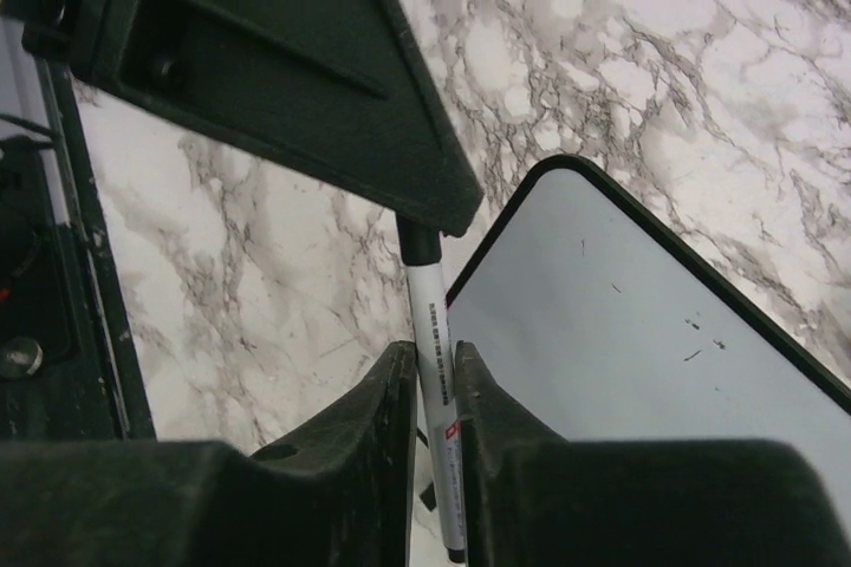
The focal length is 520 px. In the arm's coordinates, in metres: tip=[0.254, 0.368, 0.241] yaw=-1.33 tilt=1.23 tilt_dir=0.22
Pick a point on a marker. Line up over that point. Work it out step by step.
Marker: at (428, 308)
Spot straight below the gripper: (436, 351)
Error right in the image ≈ -0.002 m
Error up in the image ≈ 0.008 m
Image right, in the arm's axes = (cos(yaw), sin(yaw)) = (cos(-1.33), sin(-1.33)) = (0.238, -0.971)
Image up, in the arm's axes = (-sin(yaw), cos(yaw)) = (0.971, 0.238)
Move = error right · image right + error up · image up = -0.002 · (0.238, -0.971) + 0.008 · (0.971, 0.238) = (0.007, 0.004) m
Goal = tip + move = (0.254, 0.368) + (0.007, 0.004) = (0.261, 0.372) m
Distance to move = √(0.007² + 0.004²) = 0.008 m
Lined up already (within 0.02 m)? 0.008 < 0.02, so yes
